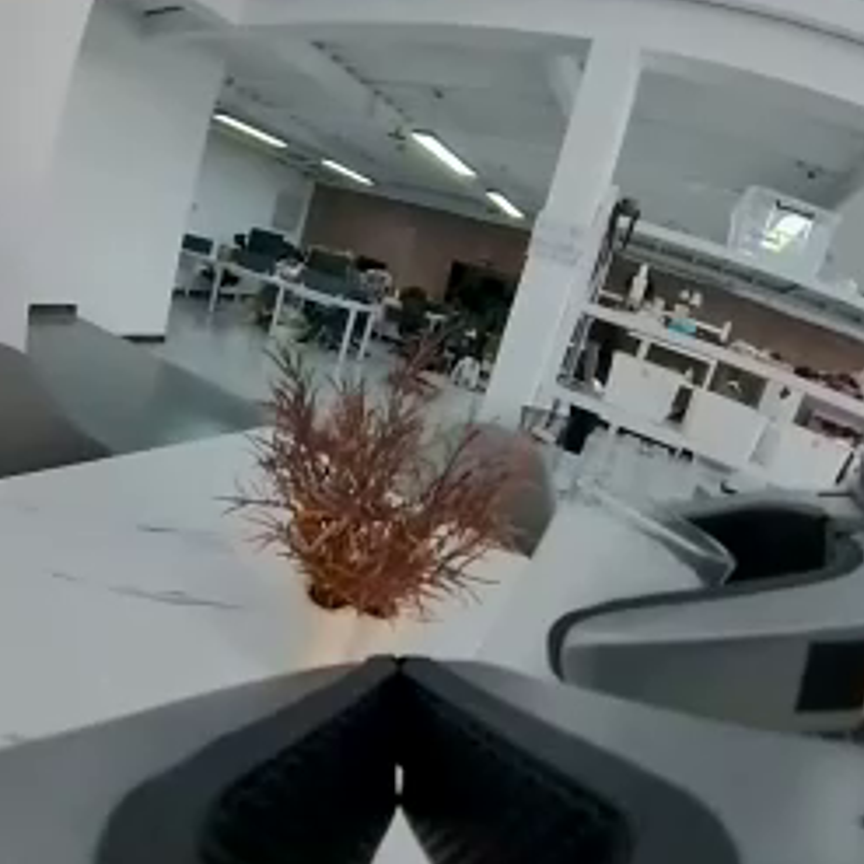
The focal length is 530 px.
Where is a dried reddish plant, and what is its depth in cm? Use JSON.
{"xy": [383, 508], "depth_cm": 34.3}
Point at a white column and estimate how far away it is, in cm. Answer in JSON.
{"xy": [564, 250], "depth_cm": 221.8}
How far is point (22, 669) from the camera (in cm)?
30.9
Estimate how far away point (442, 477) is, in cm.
36.5
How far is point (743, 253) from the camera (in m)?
1.988
